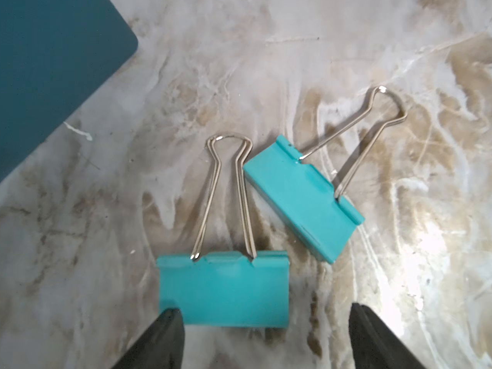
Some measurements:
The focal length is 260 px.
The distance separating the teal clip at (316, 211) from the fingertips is 1.7 in.
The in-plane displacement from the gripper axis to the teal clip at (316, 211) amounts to 0.8 in right and 1.1 in up.
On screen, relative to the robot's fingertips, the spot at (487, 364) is lower.
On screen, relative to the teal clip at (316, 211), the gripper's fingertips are lower.
